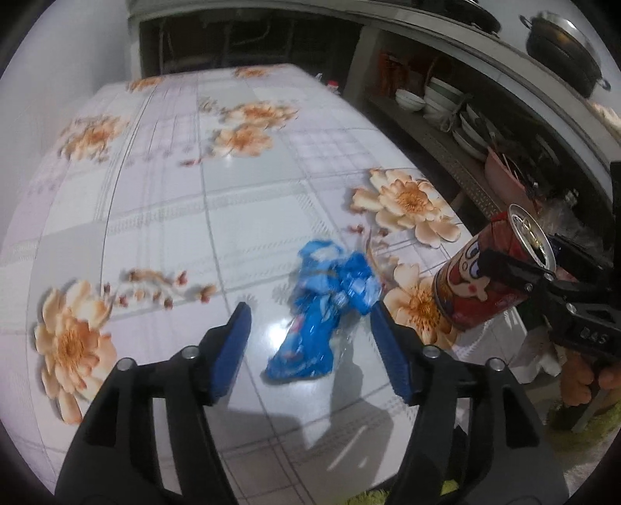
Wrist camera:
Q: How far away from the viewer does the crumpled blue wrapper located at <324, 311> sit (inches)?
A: The depth is 4.9 inches.
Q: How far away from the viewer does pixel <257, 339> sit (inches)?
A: The depth is 5.4 inches.
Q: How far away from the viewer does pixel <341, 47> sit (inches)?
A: The depth is 42.9 inches.
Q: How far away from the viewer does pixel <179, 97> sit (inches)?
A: The depth is 12.5 inches.
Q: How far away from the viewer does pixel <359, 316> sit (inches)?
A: The depth is 6.2 inches.
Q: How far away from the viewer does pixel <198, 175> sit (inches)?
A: The depth is 8.1 inches.
